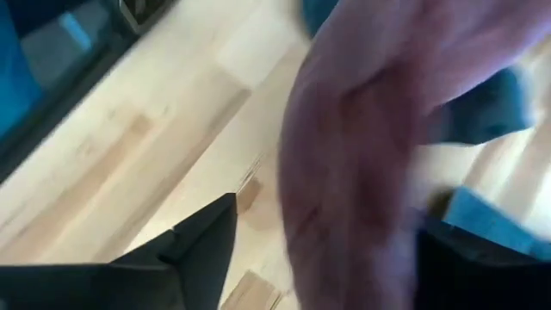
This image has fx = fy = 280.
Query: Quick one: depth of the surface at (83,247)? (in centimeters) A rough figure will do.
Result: 20 cm
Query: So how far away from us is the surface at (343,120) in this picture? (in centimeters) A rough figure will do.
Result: 8 cm
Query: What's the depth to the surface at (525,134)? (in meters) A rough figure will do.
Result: 0.30 m
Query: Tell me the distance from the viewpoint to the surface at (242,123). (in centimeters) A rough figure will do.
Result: 23 cm
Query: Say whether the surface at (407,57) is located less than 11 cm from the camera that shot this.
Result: yes
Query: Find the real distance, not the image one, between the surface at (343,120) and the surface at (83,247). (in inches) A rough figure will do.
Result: 9 in
